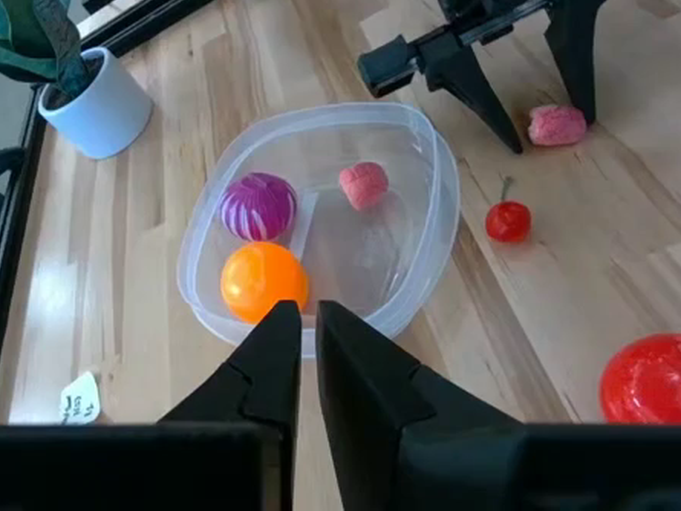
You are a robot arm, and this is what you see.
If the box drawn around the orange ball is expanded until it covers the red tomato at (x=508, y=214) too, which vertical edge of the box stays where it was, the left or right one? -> Left.
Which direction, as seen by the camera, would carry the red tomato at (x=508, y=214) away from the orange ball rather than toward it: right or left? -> Right.
